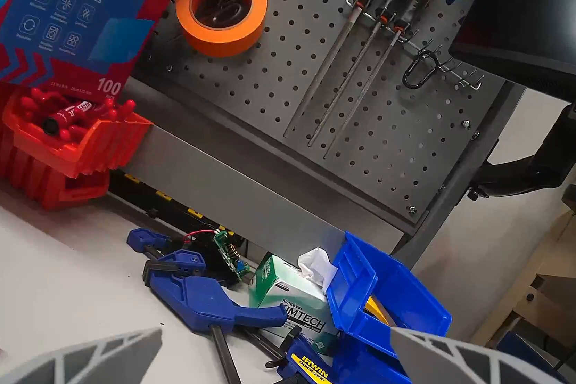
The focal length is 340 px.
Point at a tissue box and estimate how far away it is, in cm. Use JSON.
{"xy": [278, 282], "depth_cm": 43.4}
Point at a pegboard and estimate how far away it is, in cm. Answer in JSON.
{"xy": [401, 145], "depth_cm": 49.3}
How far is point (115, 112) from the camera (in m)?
0.351
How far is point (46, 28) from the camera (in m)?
0.277
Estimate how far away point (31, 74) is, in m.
0.297
